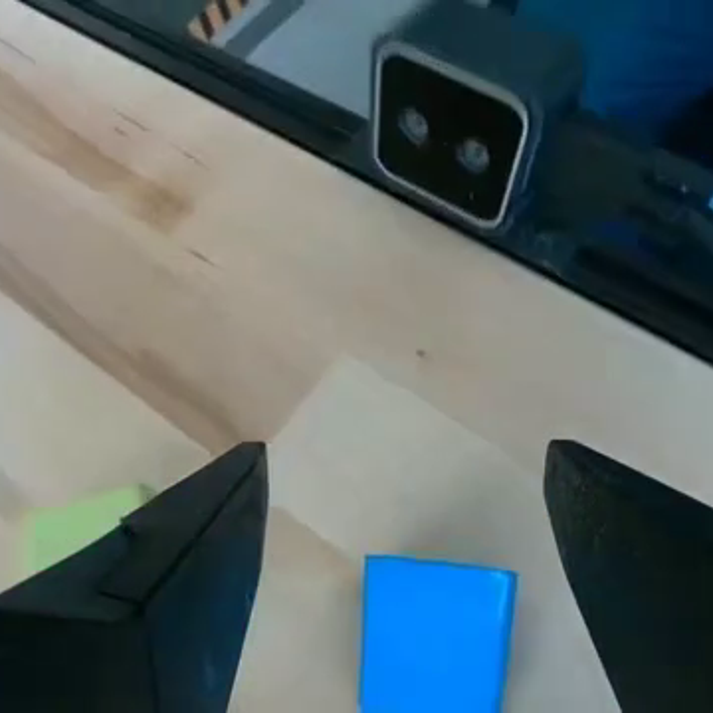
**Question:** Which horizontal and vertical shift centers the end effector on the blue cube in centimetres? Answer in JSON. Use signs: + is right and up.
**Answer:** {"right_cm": 0.6, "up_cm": -3.6}

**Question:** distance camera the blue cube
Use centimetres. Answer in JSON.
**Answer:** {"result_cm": 12.4}

